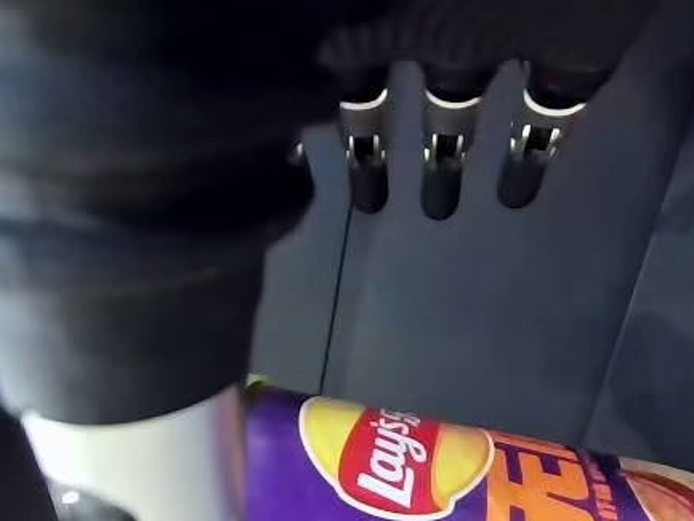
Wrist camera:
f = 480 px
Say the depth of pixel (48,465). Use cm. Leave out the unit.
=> 6.4
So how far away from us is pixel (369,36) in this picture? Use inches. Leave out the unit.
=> 2.6
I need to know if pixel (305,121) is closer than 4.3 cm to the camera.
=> no
